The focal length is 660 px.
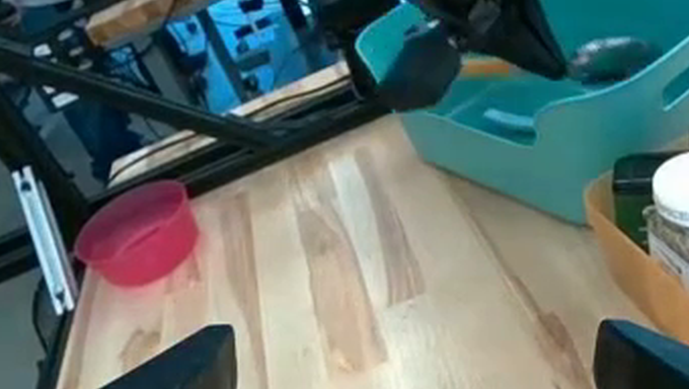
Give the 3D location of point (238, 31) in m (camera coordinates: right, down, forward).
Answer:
(-0.421, -0.645, 2.708)

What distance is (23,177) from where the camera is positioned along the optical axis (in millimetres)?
672

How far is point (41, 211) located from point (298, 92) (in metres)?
0.323

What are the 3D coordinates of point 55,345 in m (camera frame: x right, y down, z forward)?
(-0.261, 0.137, 0.595)

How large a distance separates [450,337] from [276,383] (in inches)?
4.97

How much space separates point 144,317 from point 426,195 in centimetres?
26.9

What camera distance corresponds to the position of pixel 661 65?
0.392 m

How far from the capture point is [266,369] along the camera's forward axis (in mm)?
470

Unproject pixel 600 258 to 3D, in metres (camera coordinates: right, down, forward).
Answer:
(0.173, 0.043, 0.437)

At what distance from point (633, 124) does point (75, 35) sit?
1.595 m

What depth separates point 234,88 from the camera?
8.405ft

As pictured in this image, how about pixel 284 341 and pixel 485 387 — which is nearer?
pixel 485 387

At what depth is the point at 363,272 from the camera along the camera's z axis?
1.702ft

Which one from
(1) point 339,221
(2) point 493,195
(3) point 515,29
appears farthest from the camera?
(1) point 339,221

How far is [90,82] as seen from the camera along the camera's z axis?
0.654m

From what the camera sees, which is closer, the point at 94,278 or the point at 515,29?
the point at 515,29

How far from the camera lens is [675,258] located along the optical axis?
12.56 inches

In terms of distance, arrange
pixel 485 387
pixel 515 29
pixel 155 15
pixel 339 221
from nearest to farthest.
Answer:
pixel 485 387
pixel 515 29
pixel 339 221
pixel 155 15

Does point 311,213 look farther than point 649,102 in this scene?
Yes

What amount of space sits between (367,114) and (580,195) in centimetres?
31.3

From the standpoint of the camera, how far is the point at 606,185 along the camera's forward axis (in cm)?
39.2

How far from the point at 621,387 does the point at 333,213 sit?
0.507m

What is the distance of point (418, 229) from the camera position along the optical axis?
53.6 centimetres
